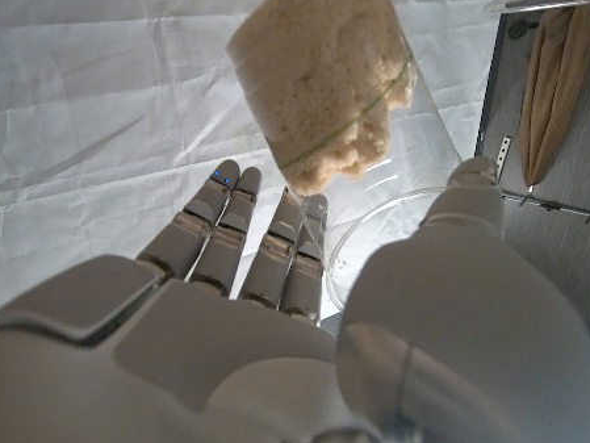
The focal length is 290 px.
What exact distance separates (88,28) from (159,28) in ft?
0.375

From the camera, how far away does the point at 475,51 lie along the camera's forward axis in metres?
0.896

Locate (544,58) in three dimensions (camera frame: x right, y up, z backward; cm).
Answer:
(117.9, 71.3, -151.1)

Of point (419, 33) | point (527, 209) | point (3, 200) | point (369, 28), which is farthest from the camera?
point (527, 209)

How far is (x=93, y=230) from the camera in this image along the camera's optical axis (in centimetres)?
56.6

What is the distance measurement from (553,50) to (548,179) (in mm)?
577

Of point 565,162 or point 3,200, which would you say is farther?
point 565,162

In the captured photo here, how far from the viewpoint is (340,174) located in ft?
0.342

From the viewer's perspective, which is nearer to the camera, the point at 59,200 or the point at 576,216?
the point at 59,200

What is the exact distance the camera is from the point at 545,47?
1.500 m

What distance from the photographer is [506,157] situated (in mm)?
1755

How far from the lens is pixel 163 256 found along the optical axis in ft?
0.315

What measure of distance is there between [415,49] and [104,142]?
30.39 inches

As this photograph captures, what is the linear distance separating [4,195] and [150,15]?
0.395 metres

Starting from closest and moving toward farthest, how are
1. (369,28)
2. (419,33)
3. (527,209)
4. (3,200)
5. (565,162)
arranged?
1. (369,28)
2. (3,200)
3. (419,33)
4. (565,162)
5. (527,209)

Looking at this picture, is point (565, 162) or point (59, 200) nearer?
point (59, 200)

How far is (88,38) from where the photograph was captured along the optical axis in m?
0.480

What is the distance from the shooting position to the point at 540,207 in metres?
1.715

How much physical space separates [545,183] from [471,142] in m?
1.017

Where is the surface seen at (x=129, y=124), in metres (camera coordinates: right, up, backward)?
(-0.318, 0.172, -0.542)

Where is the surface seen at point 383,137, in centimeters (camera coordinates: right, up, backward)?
(2.8, 2.5, -9.9)

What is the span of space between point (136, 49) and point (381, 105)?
0.582 meters

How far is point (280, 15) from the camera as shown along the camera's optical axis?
91mm
